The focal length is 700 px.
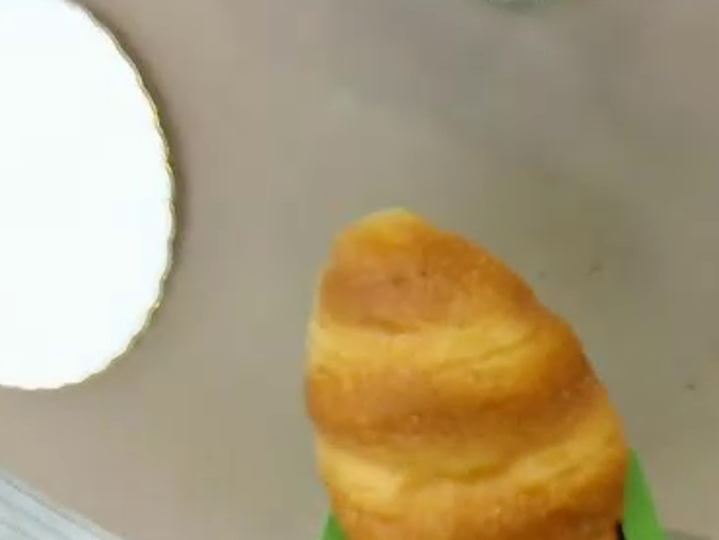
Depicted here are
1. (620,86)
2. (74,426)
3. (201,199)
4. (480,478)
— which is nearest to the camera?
(480,478)

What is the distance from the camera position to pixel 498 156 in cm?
30.5

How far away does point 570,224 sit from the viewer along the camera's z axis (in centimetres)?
30.8

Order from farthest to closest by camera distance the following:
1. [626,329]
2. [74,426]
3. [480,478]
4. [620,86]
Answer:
[74,426] > [626,329] > [620,86] > [480,478]

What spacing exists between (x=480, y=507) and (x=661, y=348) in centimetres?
24.8

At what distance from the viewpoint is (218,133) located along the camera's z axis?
1.068ft

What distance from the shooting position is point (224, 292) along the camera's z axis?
13.76 inches

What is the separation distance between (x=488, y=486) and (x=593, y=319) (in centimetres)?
23.3

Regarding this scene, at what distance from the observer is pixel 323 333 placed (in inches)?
4.61

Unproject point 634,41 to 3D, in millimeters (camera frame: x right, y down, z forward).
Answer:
(117, -102, 279)

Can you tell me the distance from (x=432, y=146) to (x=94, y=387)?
0.234m

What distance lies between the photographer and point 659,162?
292mm

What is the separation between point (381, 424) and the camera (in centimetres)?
10.9

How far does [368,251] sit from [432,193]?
0.204 metres

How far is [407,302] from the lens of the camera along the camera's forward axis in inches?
4.35

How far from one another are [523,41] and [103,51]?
0.633 ft

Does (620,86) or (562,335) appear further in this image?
(620,86)

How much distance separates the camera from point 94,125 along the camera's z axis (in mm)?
324

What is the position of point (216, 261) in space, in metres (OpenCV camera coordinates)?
(-0.071, -0.005, 0.345)

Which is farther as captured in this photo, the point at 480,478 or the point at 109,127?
the point at 109,127

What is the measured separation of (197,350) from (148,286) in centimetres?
4.5

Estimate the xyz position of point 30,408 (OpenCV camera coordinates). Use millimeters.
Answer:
(-207, 82, 398)

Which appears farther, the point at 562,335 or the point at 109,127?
the point at 109,127
